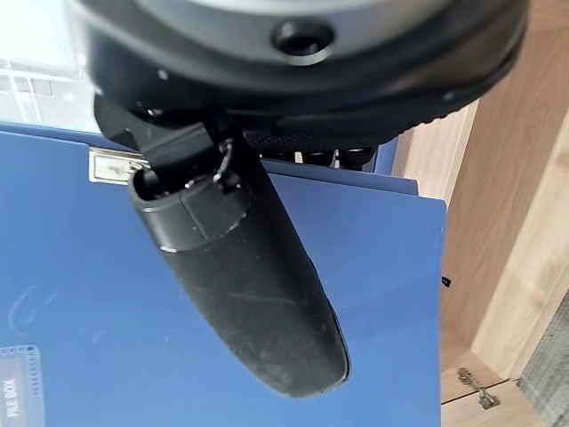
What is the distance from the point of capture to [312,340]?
0.08m

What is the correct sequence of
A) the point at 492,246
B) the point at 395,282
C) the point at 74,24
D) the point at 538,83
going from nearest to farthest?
the point at 74,24 → the point at 395,282 → the point at 538,83 → the point at 492,246

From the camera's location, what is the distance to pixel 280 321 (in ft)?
0.25

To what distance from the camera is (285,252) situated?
0.228ft

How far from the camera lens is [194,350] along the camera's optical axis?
136 millimetres

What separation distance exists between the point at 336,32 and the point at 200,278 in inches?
2.27

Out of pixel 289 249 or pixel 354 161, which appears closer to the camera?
pixel 289 249

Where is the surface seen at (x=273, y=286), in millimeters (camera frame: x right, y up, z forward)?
(-3, -17, 70)

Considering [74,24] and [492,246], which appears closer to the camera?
[74,24]

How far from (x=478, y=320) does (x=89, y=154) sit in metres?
0.86

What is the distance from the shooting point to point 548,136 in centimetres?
50.0

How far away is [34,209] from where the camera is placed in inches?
4.69

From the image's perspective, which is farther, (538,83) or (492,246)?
(492,246)

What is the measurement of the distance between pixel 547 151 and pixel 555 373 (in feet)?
1.57

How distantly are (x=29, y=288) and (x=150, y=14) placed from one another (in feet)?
0.47

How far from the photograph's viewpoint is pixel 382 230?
141mm

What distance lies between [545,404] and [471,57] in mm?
905

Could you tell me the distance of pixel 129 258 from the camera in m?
0.12

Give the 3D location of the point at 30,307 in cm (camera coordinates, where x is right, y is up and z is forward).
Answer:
(-11.9, -4.0, 12.5)

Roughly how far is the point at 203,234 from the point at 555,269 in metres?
0.72

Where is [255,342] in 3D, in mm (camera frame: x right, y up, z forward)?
(-8, -35, 78)

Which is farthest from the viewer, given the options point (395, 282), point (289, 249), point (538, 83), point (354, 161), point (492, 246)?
point (492, 246)

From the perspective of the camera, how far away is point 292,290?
0.07 metres
